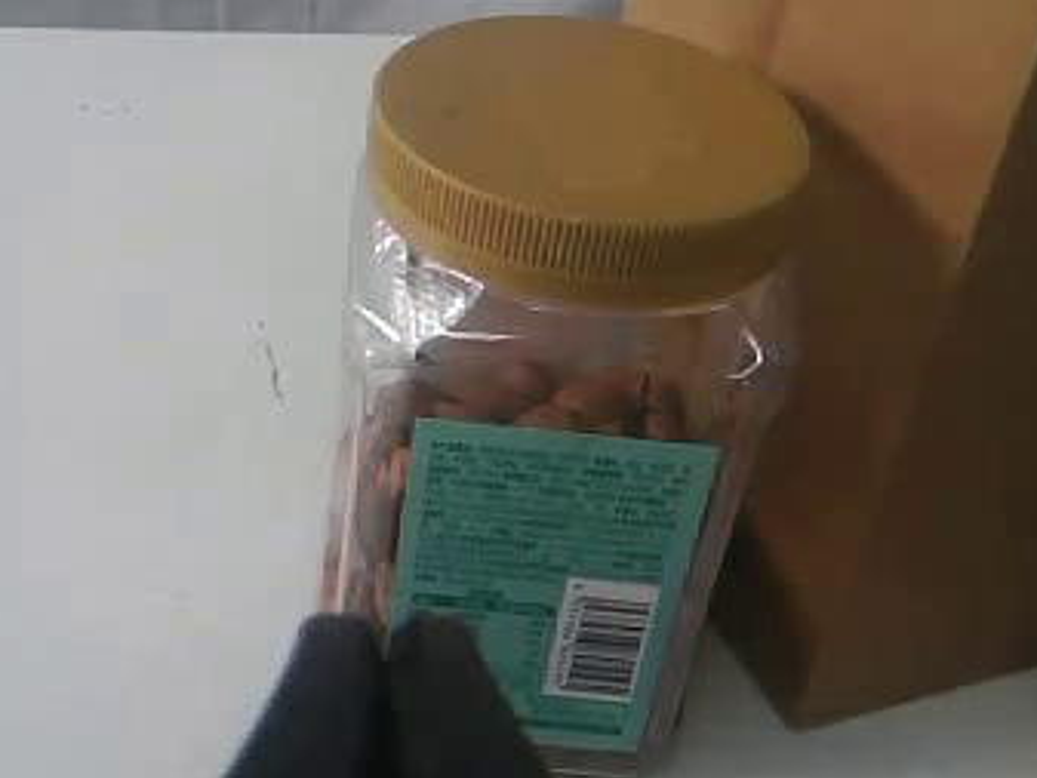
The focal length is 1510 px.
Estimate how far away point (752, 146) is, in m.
0.281
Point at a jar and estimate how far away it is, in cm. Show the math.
Pixel: (567, 327)
Edge pixels: (346, 376), (773, 411)
Span in the image = √((773 - 346)² + (411 - 376)²) = 428 px
Real span ≈ 8.3 cm
Distance from the camera = focal length × real span / span in the image = 1510 × 8.3 / 428 = 29.3 cm
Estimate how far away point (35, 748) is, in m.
0.357
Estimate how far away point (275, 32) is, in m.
0.733
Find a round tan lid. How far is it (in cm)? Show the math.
Pixel: (583, 161)
Edge pixels: (370, 146), (802, 179)
Span in the image = √((802 - 370)² + (179 - 146)²) = 433 px
Real span ≈ 7.7 cm
Distance from the camera = focal length × real span / span in the image = 1510 × 7.7 / 433 = 26.9 cm
